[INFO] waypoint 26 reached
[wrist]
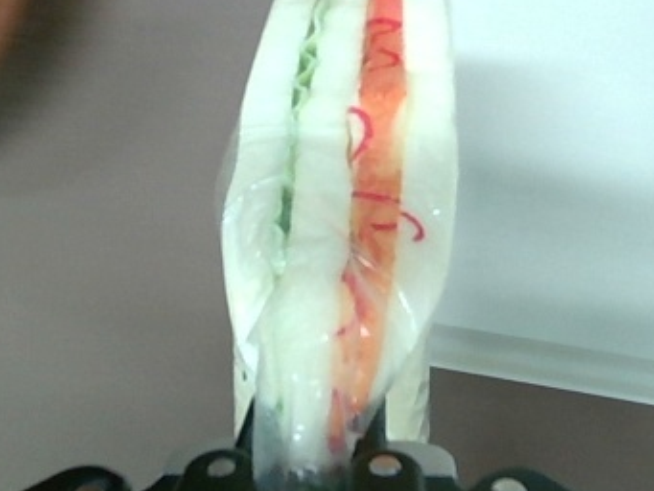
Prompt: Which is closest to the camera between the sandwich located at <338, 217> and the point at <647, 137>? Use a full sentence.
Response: Out of the sandwich located at <338, 217> and the point at <647, 137>, closest to the camera is the sandwich located at <338, 217>.

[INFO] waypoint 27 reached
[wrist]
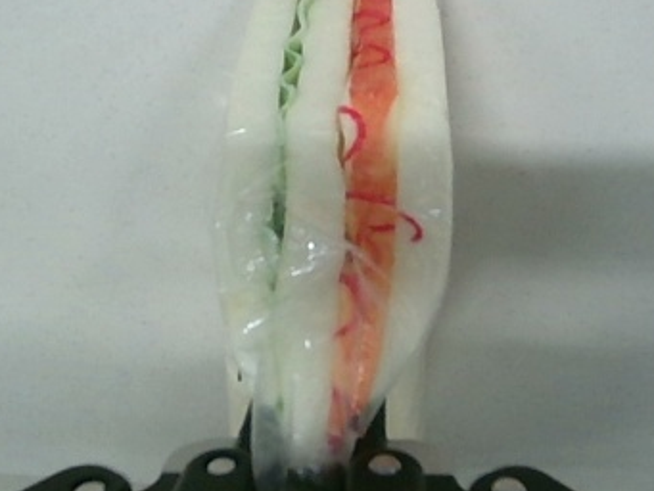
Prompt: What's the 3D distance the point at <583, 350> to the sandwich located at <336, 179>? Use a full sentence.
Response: From the point at <583, 350> to the sandwich located at <336, 179> it is 11.5 centimeters.

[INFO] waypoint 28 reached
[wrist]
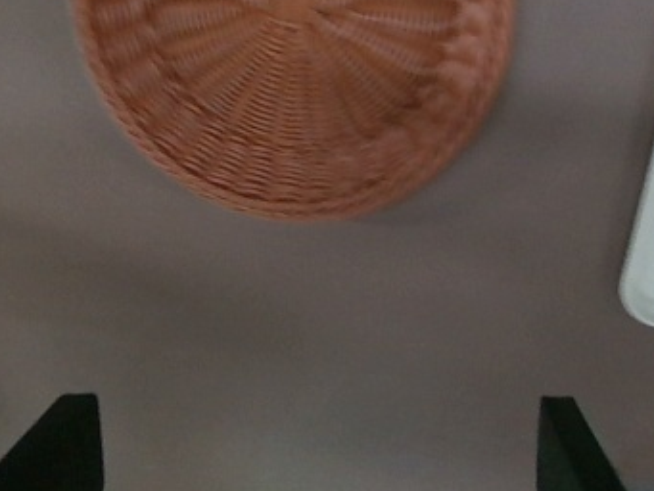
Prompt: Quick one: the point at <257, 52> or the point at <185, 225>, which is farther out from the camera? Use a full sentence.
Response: Of the pair the point at <185, 225> and the point at <257, 52>, the one farther out is the point at <185, 225>.

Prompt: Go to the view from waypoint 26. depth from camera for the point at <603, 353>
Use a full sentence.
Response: The point at <603, 353> has a depth from the camera of 36.1 centimeters.

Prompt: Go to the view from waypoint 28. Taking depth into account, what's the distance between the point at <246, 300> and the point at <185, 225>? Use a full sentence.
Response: A straight line from the point at <246, 300> to the point at <185, 225> would be 7.9 centimeters long.

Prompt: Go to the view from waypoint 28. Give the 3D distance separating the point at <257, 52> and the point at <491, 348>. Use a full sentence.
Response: The point at <257, 52> and the point at <491, 348> are 29.3 centimeters apart.

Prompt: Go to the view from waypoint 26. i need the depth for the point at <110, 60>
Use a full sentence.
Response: The point at <110, 60> has a depth from the camera of 36.3 centimeters.

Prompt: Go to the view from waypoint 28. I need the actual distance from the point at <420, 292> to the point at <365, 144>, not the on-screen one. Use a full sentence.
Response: The estimated distance from the point at <365, 144> to the point at <420, 292> is 13.2 centimeters.

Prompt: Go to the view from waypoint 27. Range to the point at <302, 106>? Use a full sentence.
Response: The range from the camera to the point at <302, 106> is 15.5 centimeters.

